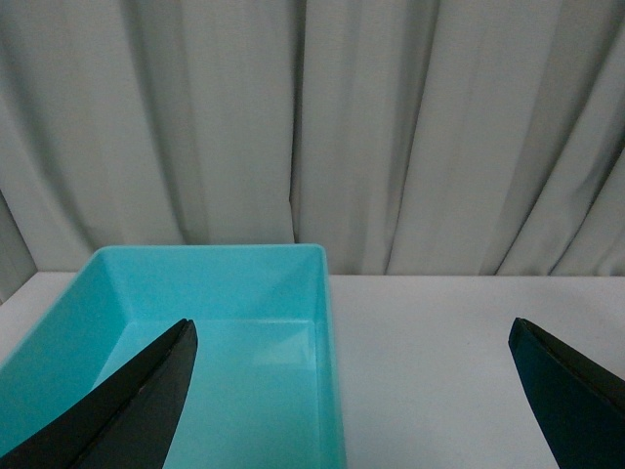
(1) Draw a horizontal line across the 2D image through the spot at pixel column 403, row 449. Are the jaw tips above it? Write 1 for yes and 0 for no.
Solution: 1
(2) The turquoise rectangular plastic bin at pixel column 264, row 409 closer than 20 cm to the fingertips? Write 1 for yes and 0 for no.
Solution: 0
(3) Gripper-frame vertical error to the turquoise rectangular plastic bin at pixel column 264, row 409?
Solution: 24.5 cm down
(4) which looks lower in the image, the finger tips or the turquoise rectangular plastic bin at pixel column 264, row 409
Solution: the turquoise rectangular plastic bin at pixel column 264, row 409
